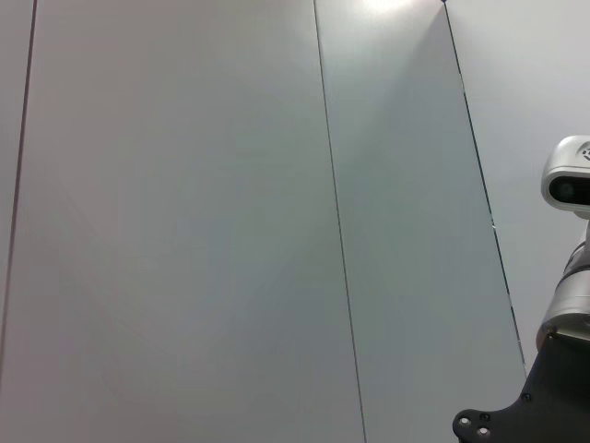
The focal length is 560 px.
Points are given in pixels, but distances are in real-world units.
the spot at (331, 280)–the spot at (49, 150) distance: 32.8 cm
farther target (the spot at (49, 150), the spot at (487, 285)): the spot at (487, 285)
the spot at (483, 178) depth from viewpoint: 93.3 cm
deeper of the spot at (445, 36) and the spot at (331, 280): the spot at (445, 36)
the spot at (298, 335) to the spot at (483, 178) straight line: 50.1 cm
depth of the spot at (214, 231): 57.5 cm
